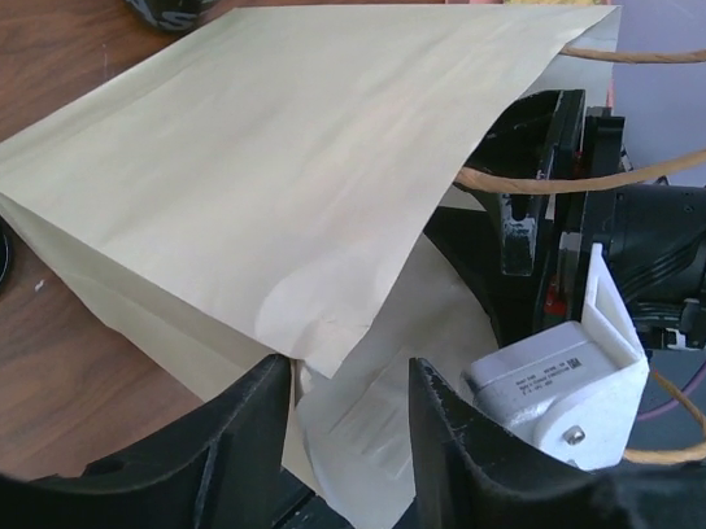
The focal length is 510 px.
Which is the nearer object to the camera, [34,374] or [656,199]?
[656,199]

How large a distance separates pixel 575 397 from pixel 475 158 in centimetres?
12.8

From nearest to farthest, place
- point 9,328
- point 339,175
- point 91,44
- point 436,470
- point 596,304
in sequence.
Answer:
point 436,470 < point 596,304 < point 339,175 < point 9,328 < point 91,44

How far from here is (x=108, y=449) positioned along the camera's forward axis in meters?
0.368

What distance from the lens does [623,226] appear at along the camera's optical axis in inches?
7.22

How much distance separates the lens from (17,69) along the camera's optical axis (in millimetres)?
360

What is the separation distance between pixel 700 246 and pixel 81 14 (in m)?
0.421

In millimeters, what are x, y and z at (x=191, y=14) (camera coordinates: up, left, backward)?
(176, 113, -364)

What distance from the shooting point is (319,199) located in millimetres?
176

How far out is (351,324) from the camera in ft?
0.439

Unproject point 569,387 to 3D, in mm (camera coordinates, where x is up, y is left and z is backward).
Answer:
(-32, -57, -130)

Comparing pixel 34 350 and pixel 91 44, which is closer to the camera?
pixel 34 350

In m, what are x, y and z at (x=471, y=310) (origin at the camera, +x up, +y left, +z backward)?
(-0.026, -0.066, -0.278)

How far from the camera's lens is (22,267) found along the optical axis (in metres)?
0.353

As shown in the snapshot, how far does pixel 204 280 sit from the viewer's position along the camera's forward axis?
0.528ft

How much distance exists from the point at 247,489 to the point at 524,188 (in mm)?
130

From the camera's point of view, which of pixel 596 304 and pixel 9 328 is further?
pixel 9 328

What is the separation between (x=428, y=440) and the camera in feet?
0.318

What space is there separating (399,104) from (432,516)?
0.158 meters

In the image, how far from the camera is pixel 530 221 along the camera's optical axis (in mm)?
167

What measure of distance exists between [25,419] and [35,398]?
0.015 meters

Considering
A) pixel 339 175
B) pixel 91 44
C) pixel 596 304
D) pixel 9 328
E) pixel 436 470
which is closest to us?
pixel 436 470

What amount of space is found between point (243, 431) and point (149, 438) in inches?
0.62
